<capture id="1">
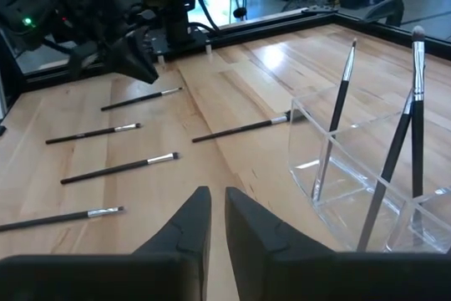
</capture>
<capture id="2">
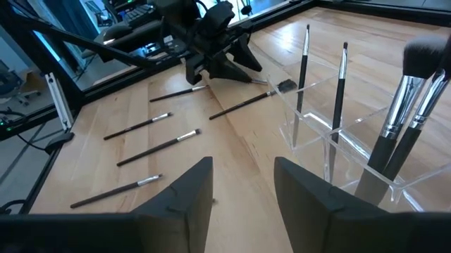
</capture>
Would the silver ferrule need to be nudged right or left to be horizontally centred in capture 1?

Left

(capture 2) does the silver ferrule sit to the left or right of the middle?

Right

